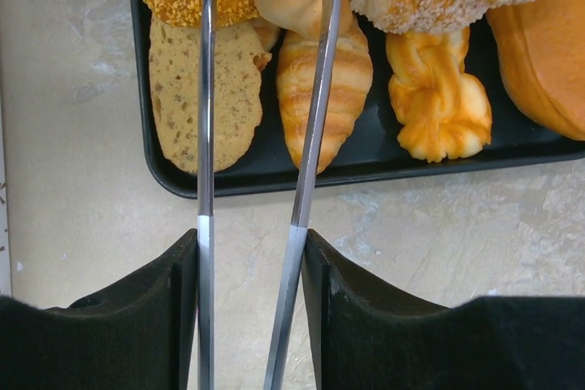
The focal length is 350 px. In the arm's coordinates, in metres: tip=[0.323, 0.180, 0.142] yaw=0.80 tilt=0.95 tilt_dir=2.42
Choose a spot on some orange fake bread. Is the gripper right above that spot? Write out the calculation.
Orange fake bread: pixel (542, 28)
Going straight down, the gripper lands at: (265, 229)
Gap right in the picture ≈ 0.187 m
Gap up in the picture ≈ 0.134 m
Picture right, in the arm's axes = (cos(yaw), sin(yaw)) = (cos(0.80), sin(0.80)) = (0.697, 0.717)
Picture up, in the arm's axes = (-sin(yaw), cos(yaw)) = (-0.717, 0.697)
Move = gap right × picture right + gap up × picture up = 0.187 × (0.697, 0.717) + 0.134 × (-0.717, 0.697) = (0.034, 0.227) m
Goal = tip + move = (0.323, 0.180) + (0.034, 0.227) = (0.357, 0.407) m
Length of the move = √(0.034² + 0.227²) = 0.230 m
Lined up (within 0.02 m)? 0.230 ≥ 0.02, so no
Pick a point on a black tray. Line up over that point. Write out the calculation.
Black tray: pixel (372, 160)
Going straight down, the gripper lands at: (265, 229)
Gap right in the picture ≈ 0.083 m
Gap up in the picture ≈ 0.053 m
Picture right, in the arm's axes = (cos(yaw), sin(yaw)) = (cos(0.80), sin(0.80)) = (0.697, 0.717)
Picture up, in the arm's axes = (-sin(yaw), cos(yaw)) = (-0.717, 0.697)
Move = gap right × picture right + gap up × picture up = 0.083 × (0.697, 0.717) + 0.053 × (-0.717, 0.697) = (0.020, 0.096) m
Goal = tip + move = (0.323, 0.180) + (0.020, 0.096) = (0.343, 0.276) m
Length of the move = √(0.020² + 0.096²) = 0.098 m
Lined up before the move (within 0.02 m)? 0.098 ≥ 0.02, so no
